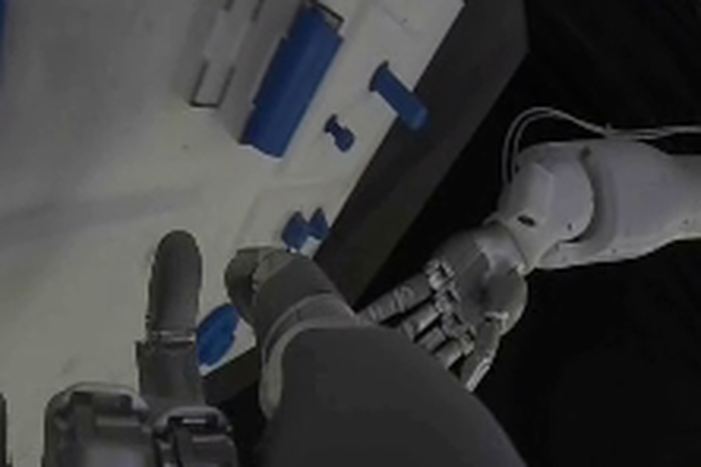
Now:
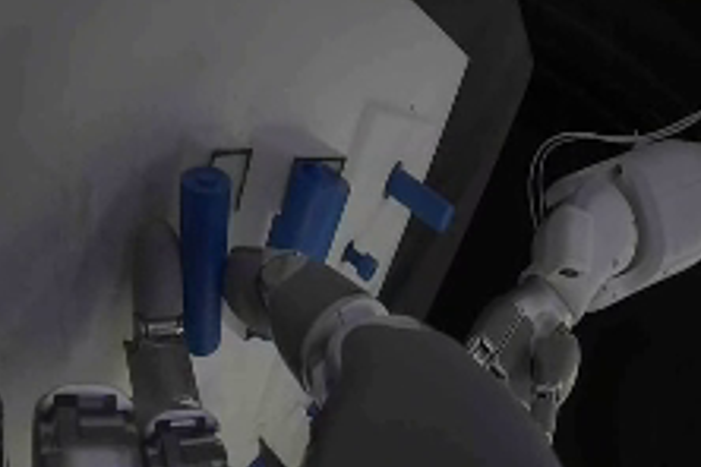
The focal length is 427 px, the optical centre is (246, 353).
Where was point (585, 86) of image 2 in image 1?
[577, 94]
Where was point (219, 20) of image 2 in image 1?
out of view
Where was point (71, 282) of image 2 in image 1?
[116, 22]
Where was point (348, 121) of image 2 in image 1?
[349, 1]
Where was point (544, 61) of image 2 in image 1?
[543, 58]
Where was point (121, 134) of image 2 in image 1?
out of view
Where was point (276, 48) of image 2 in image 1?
out of view
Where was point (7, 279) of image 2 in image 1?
out of view
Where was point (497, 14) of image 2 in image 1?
out of view
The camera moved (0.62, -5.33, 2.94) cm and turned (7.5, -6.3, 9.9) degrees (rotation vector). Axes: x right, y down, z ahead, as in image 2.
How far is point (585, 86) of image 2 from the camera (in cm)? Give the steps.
In image 1: (577, 94)
Lens distortion: too large to triangulate
Estimated depth ≈ 89.2 cm
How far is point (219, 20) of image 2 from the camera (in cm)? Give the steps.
In image 1: out of view, so can't triangulate
Estimated depth ≈ 11.6 cm
